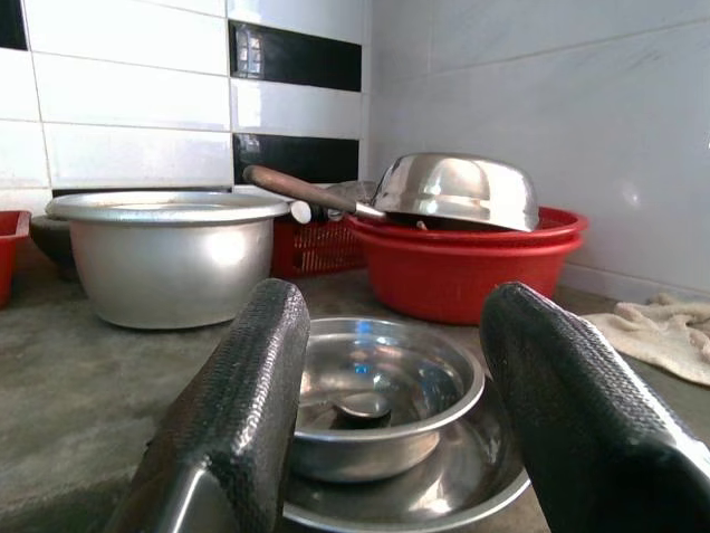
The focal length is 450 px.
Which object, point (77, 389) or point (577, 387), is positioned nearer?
point (577, 387)

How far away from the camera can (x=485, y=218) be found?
458 millimetres

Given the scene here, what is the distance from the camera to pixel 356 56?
0.916 m

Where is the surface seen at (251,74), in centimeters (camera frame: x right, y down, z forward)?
(-18.6, -34.6, 81.2)

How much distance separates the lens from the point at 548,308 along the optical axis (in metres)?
0.083

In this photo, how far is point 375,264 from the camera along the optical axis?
51.8 cm

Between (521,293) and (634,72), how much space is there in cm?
59.2

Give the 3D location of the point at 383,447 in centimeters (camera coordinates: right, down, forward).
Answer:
(1.3, 8.5, 21.4)

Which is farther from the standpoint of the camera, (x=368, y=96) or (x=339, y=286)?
(x=368, y=96)

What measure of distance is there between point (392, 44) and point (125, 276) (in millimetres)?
699

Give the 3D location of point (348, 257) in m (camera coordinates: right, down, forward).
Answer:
(-0.009, -0.014, 0.710)

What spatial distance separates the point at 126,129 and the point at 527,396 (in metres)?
0.794

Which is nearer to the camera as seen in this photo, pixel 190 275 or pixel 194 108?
pixel 190 275

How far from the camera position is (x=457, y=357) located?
28.9cm

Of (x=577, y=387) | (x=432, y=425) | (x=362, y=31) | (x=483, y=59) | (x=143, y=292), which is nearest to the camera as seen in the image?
(x=577, y=387)

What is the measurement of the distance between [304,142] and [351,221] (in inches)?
16.51

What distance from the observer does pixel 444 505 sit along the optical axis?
0.219m

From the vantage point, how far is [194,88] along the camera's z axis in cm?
76.6

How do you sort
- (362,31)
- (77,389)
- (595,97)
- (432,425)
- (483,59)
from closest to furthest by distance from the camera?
(432,425) → (77,389) → (595,97) → (483,59) → (362,31)

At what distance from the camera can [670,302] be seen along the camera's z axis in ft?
1.721

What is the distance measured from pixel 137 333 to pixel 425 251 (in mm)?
296

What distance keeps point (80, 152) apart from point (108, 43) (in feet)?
0.564

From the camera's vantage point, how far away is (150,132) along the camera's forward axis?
74.4 cm
